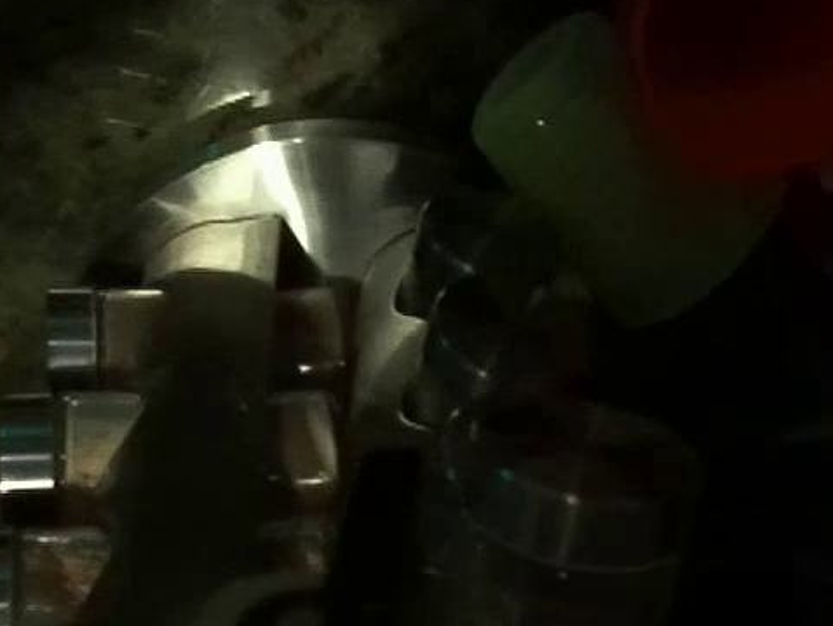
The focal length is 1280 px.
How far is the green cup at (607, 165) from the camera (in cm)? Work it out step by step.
Real span ≈ 9.7 cm
Edge pixels: (504, 68), (728, 278)
Span in the image = sqrt((728 - 504)^2 + (278 - 68)^2) = 307 px
Depth = focal length * real span / span in the image = 1280 * 9.7 / 307 = 40.4 cm
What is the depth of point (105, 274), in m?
0.447
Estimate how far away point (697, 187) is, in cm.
37.6
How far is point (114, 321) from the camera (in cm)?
37.5
